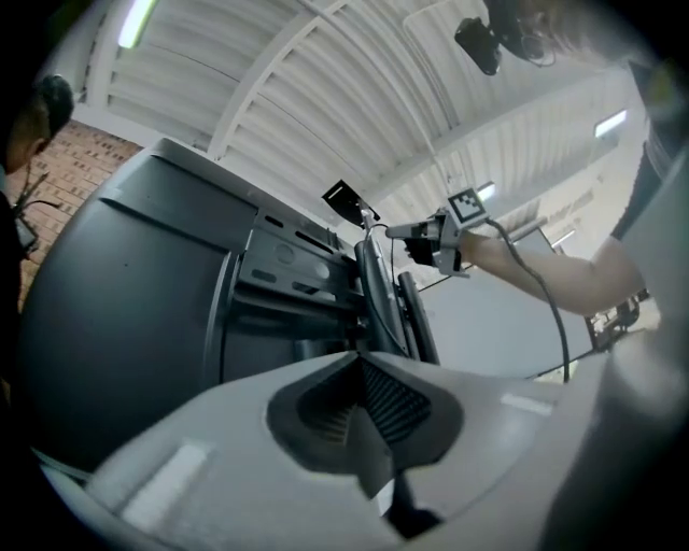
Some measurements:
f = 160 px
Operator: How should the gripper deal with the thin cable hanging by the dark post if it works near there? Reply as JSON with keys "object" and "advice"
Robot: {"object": "thin cable", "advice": "Keep the jaws clear of it so it doesn't get snagged or pulled, and move slowly nearby."}
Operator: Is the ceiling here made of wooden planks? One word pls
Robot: No
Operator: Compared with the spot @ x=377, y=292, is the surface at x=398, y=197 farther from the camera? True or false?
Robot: true
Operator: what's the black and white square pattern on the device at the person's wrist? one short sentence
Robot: It's a fiducial marker, like an ArUco tag.
